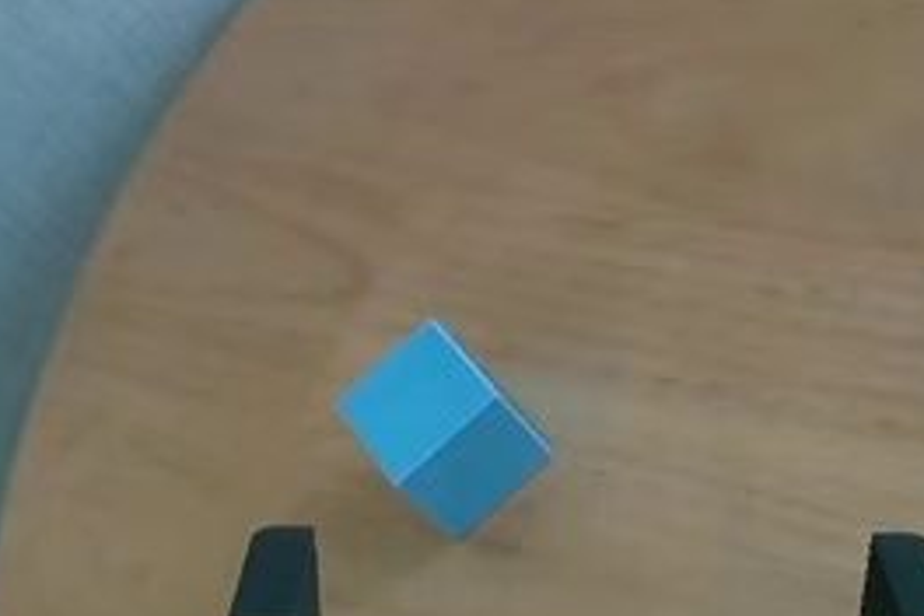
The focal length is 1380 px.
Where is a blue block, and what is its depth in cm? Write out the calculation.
Location: (432, 418)
Endpoints: (378, 362), (506, 500)
Size in pixels = sqrt((506 - 378)^2 + (500 - 362)^2) = 188 px
Actual size ≈ 4.3 cm
Distance from the camera = focal length * actual size / size in pixels = 1380 * 4.3 / 188 = 31.6 cm
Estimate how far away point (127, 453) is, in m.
0.371
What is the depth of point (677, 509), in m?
0.294
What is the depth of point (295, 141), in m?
0.417
